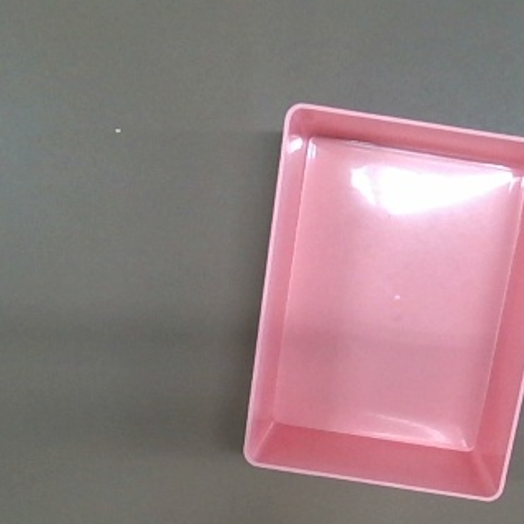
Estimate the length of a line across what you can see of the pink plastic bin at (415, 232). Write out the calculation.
Physical size ≈ 32.5 cm
Edge pixels: (376, 482), (431, 125)
Apparent size = √((431 − 376)² + (482 − 125)²) = 361 px
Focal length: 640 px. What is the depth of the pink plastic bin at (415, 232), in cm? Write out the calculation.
Distance = focal length × physical size / apparent size = 640 × 32.5 / 361 = 57.6 cm
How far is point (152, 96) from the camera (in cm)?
62.1
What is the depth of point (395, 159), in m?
0.625
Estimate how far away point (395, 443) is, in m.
0.680
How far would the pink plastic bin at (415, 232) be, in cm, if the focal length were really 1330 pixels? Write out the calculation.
Distance = focal length × physical size / apparent size = 1330 × 32.5 / 361 = 119.7 cm
